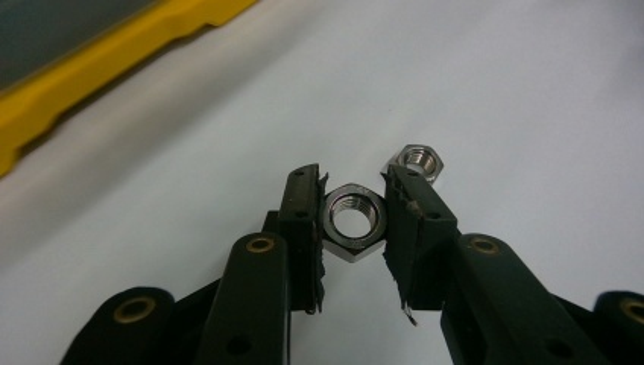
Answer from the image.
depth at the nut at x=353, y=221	142 mm.
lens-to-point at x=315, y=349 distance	125 mm.
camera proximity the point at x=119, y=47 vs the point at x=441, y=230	The point at x=441, y=230.
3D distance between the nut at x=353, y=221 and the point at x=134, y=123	126 mm.
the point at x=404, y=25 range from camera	216 mm.
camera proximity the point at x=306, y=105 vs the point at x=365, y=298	The point at x=365, y=298.
